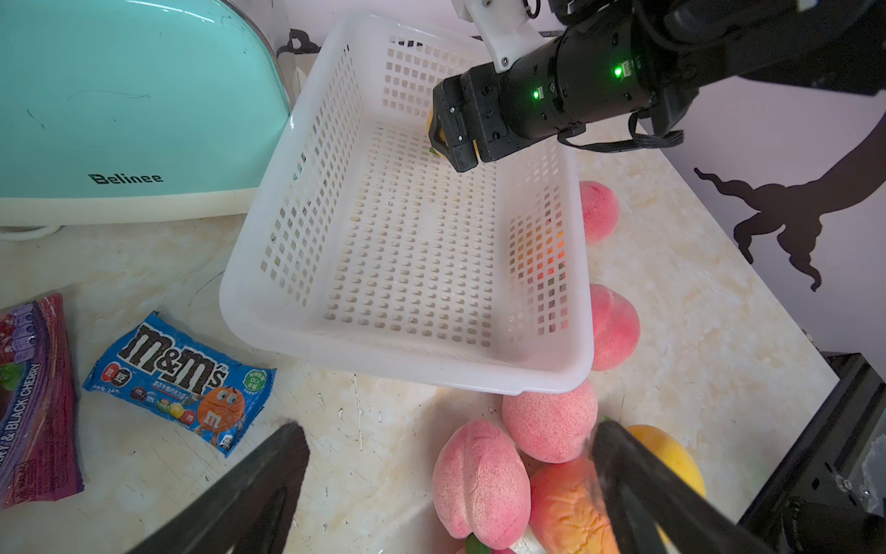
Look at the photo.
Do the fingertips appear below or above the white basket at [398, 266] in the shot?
Below
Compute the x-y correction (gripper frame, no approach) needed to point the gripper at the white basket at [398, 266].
Left 5 cm and down 6 cm
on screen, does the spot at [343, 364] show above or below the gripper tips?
Above
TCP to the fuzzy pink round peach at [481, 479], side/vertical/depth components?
Right 2 cm, down 13 cm and forward 7 cm
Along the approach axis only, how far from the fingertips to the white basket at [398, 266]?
23 cm
